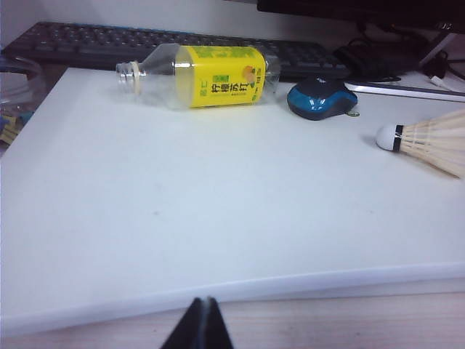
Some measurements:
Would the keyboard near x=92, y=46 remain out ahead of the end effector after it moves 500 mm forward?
No
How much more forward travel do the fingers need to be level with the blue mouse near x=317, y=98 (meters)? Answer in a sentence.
Moving straight along its axis, the tool tip reaches the level of the blue mouse near x=317, y=98 after 0.302 m.
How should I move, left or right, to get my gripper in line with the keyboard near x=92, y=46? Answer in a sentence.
With the gripper as reference, the keyboard near x=92, y=46 sits to the left.
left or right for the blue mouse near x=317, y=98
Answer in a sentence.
Compared with the jaws, the blue mouse near x=317, y=98 is off to the right.
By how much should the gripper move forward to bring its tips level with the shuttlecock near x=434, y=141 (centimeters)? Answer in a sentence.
The approach-axis offset between the TCP and the shuttlecock near x=434, y=141 is 22.8 cm.
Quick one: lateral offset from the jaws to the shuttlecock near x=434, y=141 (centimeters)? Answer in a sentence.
The lateral offset of the shuttlecock near x=434, y=141 from the gripper fingertips is 19.3 cm right.
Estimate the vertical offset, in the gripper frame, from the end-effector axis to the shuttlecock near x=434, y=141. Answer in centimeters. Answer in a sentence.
The gripper's vertical error to the shuttlecock near x=434, y=141, expressed in its own frame, is 4.5 cm down.
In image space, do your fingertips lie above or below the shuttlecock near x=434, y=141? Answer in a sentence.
In the 2D image, the fingertips are below the shuttlecock near x=434, y=141.
